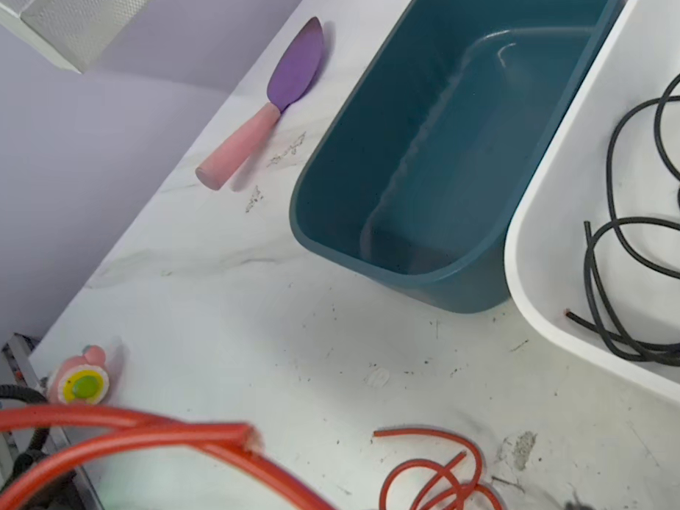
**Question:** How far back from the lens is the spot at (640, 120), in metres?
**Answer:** About 0.257 m

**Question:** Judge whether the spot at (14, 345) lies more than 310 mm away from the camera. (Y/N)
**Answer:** Y

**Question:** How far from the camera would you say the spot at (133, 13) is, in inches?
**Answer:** About 19.4 in

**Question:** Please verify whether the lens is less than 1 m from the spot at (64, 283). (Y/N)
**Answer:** Y

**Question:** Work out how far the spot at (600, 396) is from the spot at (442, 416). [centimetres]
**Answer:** About 8.8 cm

